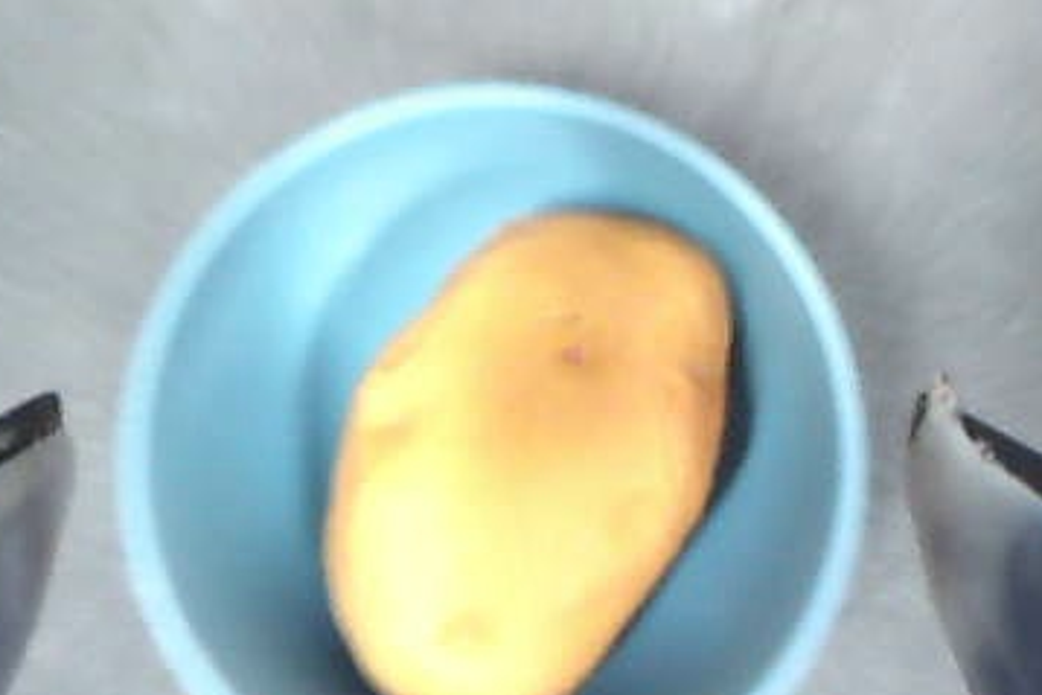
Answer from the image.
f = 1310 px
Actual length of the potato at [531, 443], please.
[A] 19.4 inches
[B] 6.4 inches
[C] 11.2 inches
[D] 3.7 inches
D
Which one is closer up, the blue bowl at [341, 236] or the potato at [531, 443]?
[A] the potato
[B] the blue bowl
A
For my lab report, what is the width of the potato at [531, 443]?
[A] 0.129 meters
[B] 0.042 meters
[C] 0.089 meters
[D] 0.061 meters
D
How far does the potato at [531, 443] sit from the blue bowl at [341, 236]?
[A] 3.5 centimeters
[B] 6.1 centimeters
B
